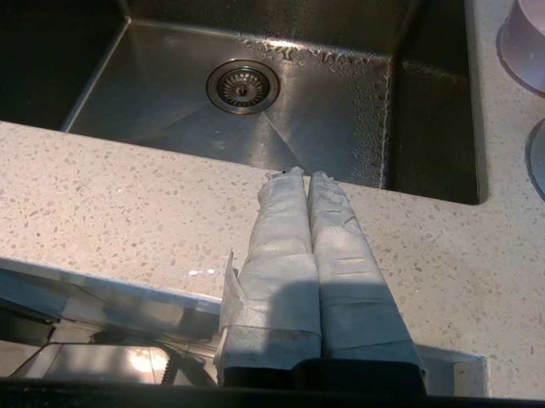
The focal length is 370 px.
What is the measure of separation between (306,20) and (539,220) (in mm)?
462

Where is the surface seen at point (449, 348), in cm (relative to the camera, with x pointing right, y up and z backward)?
(9.9, -8.1, -20.4)

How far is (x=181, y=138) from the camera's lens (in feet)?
1.663

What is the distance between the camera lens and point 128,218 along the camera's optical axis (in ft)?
0.697

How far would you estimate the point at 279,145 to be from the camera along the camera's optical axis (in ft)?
1.627

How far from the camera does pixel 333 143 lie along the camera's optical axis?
0.502 m

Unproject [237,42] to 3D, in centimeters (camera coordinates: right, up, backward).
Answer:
(-5.8, 26.8, -60.0)

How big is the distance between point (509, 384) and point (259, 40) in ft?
1.871

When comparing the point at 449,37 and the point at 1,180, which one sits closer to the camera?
the point at 1,180

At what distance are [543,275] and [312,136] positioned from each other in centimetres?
33.1

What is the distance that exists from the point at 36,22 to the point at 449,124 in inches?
19.74

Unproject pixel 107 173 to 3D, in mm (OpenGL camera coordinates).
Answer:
(-103, 19, -226)

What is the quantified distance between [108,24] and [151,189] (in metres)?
0.488

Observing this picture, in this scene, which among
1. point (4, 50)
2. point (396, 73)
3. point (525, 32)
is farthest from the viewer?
point (396, 73)

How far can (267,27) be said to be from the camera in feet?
1.959

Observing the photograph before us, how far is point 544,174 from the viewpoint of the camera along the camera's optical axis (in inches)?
9.74

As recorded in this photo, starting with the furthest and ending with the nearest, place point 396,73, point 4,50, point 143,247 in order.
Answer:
point 396,73, point 4,50, point 143,247

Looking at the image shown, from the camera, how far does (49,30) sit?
472 millimetres

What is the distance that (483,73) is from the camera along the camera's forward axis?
30.9 cm

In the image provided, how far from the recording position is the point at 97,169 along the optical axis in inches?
8.95

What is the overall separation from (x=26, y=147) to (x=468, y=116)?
333mm

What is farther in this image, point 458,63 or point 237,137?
point 237,137

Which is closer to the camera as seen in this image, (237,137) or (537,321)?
(537,321)
